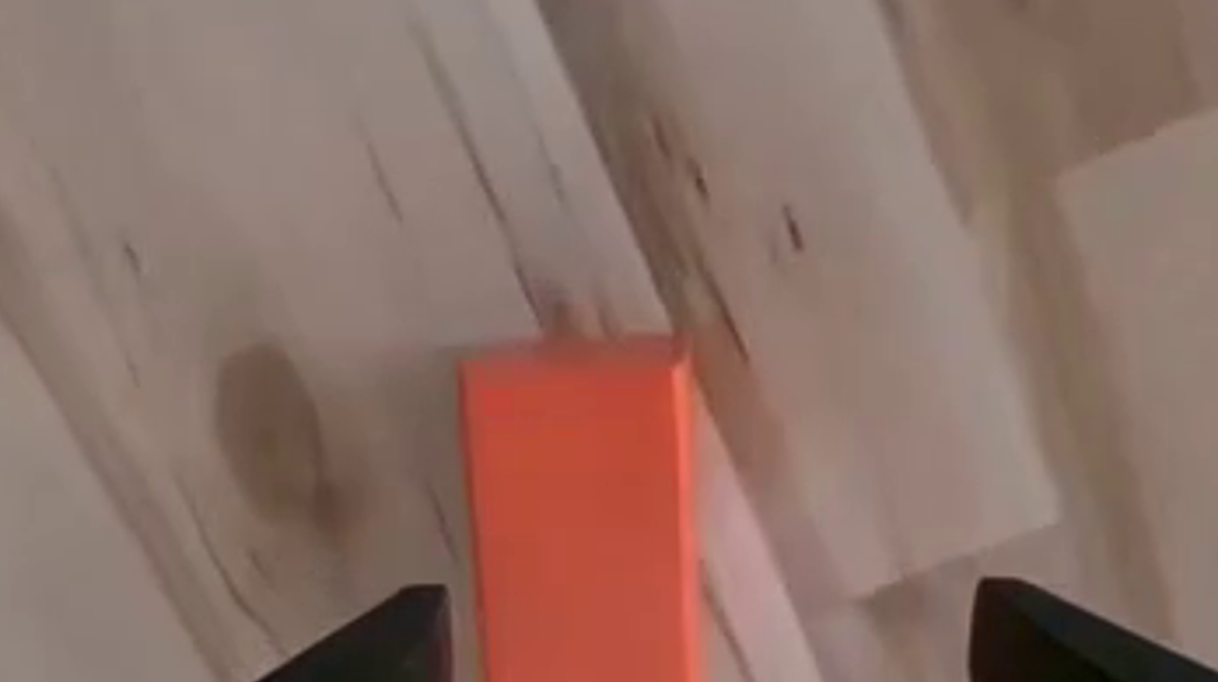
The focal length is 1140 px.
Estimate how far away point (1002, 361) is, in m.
0.169
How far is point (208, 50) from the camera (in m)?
0.167
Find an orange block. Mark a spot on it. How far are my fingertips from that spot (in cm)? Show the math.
Where the fingertips would meet: pixel (729, 626), depth ≈ 10.9 cm
Orange block: pixel (575, 407), depth ≈ 14.5 cm
Ahead = object depth − fingertip depth = 14.5 − 10.9 = 3.6 cm
Right of the fingertips ≈ -1.6 cm
Down from the fingertips ≈ -2.2 cm
Straight-line distance = √(ahead² + right² + down²) = √(3.6² + (-1.6)² + (-2.2)²) = 4.5 cm
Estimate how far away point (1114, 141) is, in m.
0.161
